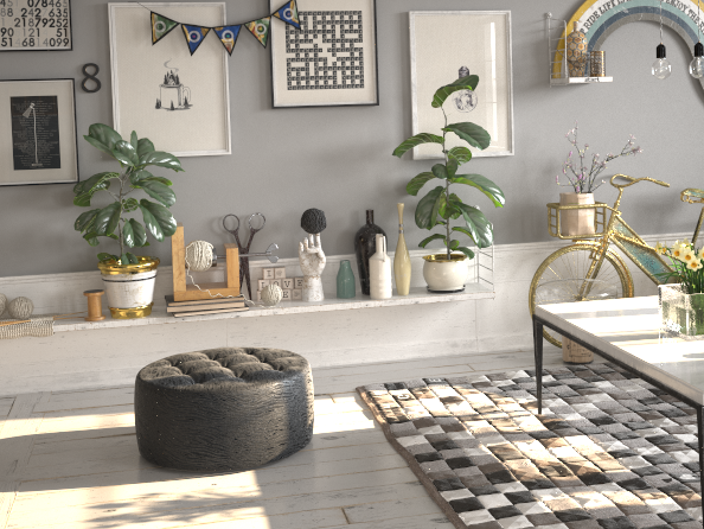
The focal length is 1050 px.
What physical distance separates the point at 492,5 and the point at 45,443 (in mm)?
3168

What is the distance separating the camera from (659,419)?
4.53 meters

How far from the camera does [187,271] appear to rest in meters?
5.28

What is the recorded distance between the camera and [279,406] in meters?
4.20

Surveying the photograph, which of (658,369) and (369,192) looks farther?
(369,192)

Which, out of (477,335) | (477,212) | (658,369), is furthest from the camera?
(477,335)

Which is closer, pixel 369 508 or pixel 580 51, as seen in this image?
pixel 369 508

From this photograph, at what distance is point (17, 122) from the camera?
17.3 ft

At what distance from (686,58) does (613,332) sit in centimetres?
257

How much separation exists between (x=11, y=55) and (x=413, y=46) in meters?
2.05

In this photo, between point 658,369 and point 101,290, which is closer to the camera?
point 658,369

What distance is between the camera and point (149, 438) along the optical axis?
4.25m

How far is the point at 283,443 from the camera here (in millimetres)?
4244

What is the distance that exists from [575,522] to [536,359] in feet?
3.91

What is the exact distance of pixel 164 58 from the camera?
5.34m

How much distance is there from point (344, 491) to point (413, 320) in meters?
1.99

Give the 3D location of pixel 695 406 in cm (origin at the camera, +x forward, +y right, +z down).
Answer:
(323, 105, 43)

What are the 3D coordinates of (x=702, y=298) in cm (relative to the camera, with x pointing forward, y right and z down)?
(380, 128, 12)

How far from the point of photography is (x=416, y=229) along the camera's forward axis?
5752mm

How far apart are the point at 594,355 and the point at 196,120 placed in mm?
2479

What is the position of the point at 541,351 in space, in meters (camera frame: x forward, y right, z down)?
(4.60, 0.83, 0.38)

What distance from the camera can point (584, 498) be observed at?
3.69 metres

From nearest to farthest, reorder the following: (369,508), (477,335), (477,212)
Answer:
(369,508) < (477,212) < (477,335)
